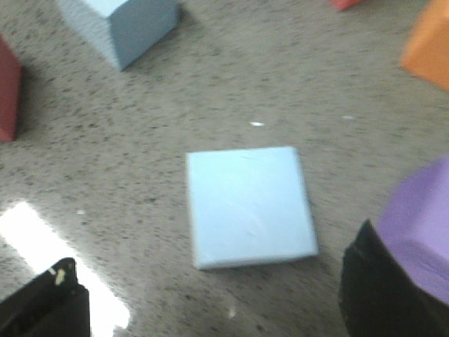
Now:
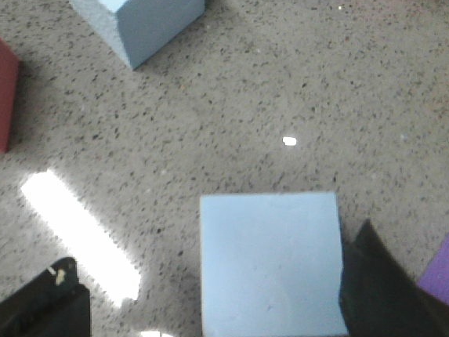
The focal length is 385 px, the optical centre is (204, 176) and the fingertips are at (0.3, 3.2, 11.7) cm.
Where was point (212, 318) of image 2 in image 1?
[205, 245]
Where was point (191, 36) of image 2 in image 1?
[167, 44]
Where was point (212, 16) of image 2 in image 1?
[184, 27]
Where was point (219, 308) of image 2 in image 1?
[209, 237]
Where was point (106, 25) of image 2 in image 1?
[98, 31]
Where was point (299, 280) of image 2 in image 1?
[270, 213]
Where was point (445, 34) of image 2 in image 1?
[375, 38]
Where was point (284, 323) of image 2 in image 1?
[261, 245]
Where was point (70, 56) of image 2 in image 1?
[66, 61]
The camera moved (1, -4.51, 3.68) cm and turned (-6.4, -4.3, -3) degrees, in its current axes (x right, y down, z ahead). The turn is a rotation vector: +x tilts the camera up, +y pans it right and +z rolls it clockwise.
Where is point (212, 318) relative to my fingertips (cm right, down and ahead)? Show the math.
Match in image 1: (205, 245)
Lens distortion: small
With the camera's turn undone = (205, 245) rotated by (6.4, 4.3, 3) degrees = (231, 202)
Parallax in y = 202 − 318 = -116 px
Pixels from centre = 202 − 176 = 26 px
Depth = (focal length × move down − pixels from centre × move ahead) ÷ parallax = (385 × (-4.51) − 26 × 3.68) ÷ (-116) = (-1736.35 − 95.68) ÷ (-116) = -1832.03 ÷ (-116) = 15.8 cm
Right of the camera = (x − centre x) × depth ÷ focal length = (212 − 204) × 15.8 ÷ 385 = 0.3 cm
Down from the camera = (y − centre y) × depth ÷ focal length = (318 − 176) × 15.8 ÷ 385 = 5.8 cm
From the fingertips = (right, down, depth) − fingertips = (0.3, 5.8, 15.8) − (0.3, 3.2, 11.7) = (0.0, 2.6, 4.1) cm
Between the fingers? no
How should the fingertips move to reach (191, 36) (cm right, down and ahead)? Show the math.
Match in image 1: (167, 44)
Lens distortion: small
With the camera's turn undone = (167, 44) rotated by (6.4, 4.3, 3) degrees = (203, -7)
Parallax in y = -7 − 36 = -43 px
Pixels from centre = -7 − 176 = -183 px
Depth = (focal length × move down − pixels from centre × move ahead) ÷ parallax = (385 × (-4.51) − (-183) × 3.68) ÷ (-43) = (-1736.35 − (-673.44)) ÷ (-43) = -1062.91 ÷ (-43) = 24.7 cm
Right of the camera = (x − centre x) × depth ÷ focal length = (191 − 204) × 24.7 ÷ 385 = -0.8 cm
Down from the camera = (y − centre y) × depth ÷ focal length = (36 − 176) × 24.7 ÷ 385 = -9.0 cm
From the fingertips = (right, down, depth) − fingertips = (-0.8, -9.0, 24.7) − (0.3, 3.2, 11.7) = (-1.1, -12.2, 13.0) cm
Between the fingers? no
